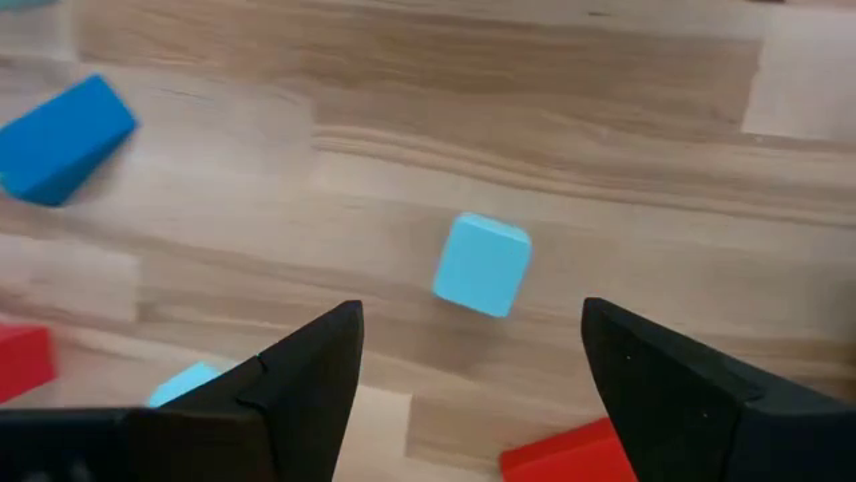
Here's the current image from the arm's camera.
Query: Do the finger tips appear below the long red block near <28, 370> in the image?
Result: no
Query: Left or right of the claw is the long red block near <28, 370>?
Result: left
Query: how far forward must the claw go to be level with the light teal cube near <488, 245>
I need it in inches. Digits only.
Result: 1.9
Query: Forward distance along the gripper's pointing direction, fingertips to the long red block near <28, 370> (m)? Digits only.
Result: 0.085
